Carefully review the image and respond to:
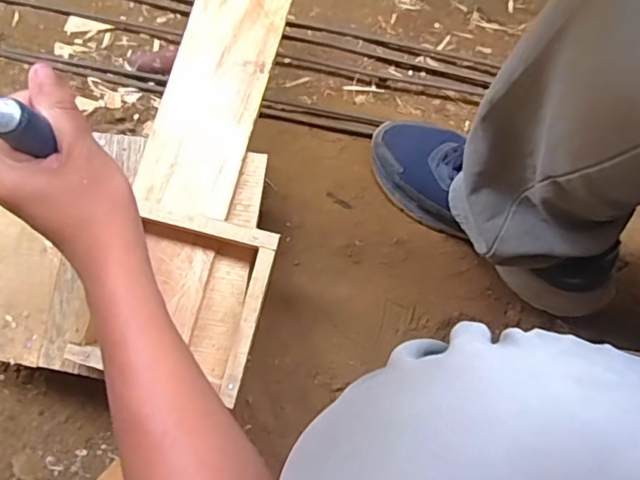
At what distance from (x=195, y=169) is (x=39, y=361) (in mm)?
227

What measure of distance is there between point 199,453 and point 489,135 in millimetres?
329

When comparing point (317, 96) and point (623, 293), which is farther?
point (317, 96)

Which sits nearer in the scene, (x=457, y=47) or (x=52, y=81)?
(x=52, y=81)

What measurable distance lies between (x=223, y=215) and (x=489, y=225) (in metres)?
0.249

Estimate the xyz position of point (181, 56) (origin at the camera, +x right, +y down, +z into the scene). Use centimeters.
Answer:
(-13.8, -18.3, 52.2)

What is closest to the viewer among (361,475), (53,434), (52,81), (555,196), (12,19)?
(361,475)

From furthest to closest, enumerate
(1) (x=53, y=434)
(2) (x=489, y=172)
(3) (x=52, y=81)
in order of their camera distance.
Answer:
(1) (x=53, y=434) → (2) (x=489, y=172) → (3) (x=52, y=81)

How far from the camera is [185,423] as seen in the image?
0.280m

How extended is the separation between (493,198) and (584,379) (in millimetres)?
335

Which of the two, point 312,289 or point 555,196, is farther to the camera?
point 312,289

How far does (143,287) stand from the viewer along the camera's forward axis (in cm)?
32.2

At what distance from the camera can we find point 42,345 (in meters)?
0.484

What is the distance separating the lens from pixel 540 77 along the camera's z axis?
374 millimetres

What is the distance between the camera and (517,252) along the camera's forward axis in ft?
1.677

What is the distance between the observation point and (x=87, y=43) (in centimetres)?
70.3

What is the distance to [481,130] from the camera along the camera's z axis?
44.8 cm

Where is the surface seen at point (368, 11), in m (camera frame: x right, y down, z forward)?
(0.067, -0.319, 0.746)

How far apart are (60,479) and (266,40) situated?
518 millimetres

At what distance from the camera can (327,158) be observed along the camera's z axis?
0.668 metres

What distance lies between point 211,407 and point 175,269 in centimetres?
22.9

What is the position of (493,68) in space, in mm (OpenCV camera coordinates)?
(235, -234, 743)

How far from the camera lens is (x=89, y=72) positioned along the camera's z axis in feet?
2.220
